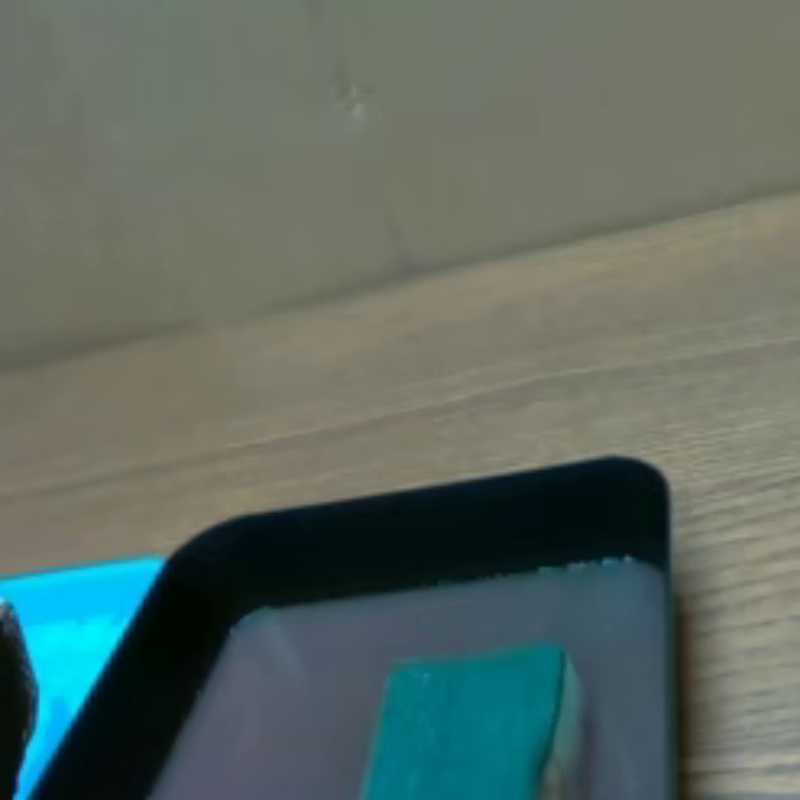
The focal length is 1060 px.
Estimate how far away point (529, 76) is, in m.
0.59
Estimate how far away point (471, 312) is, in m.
0.59
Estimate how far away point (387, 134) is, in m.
0.61
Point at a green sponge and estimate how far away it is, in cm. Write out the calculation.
Position in the image: (477, 743)
Endpoints: (374, 751), (578, 751)
Span in pixels = 578 - 374 = 204 px
Physical span ≈ 5.7 cm
Depth = focal length × physical span / span in pixels = 1060 × 5.7 / 204 = 29.6 cm
